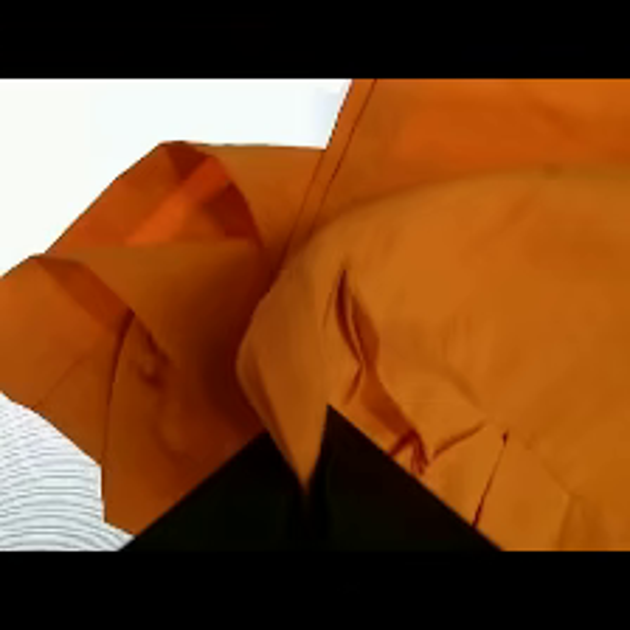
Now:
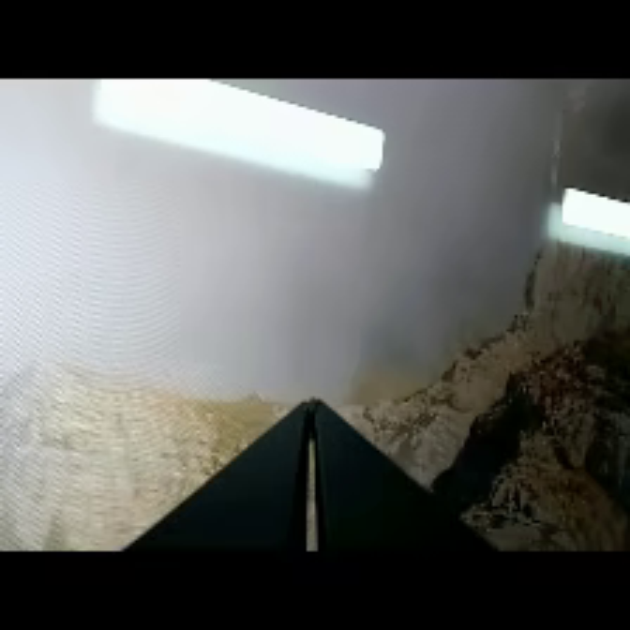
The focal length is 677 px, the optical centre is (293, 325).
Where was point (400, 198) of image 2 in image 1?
out of view
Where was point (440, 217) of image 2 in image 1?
out of view
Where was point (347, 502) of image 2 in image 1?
on the gripper
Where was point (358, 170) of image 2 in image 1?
out of view
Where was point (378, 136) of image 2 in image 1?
out of view
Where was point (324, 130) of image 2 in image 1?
out of view
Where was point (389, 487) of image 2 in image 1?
on the gripper
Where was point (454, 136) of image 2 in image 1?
out of view
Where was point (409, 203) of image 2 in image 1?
out of view
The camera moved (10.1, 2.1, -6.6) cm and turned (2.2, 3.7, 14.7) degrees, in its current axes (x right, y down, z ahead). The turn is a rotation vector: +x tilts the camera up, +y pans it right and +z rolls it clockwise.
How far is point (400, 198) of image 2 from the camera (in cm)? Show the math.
Match in image 1: out of view, so can't triangulate
Depth by eye ≈ 37.9 cm
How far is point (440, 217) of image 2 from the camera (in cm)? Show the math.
Match in image 1: out of view, so can't triangulate
Depth by eye ≈ 39.4 cm
